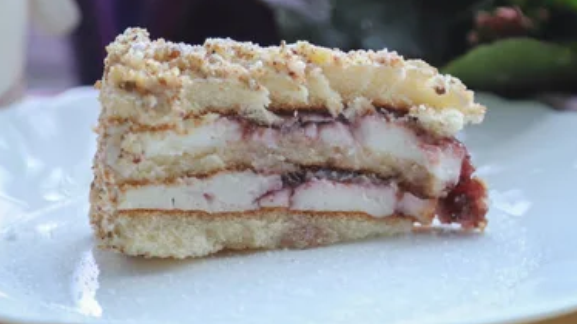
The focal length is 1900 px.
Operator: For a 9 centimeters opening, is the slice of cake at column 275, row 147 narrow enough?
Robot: yes
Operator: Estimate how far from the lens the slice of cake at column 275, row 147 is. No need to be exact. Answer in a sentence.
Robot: Its depth is about 56 centimeters.
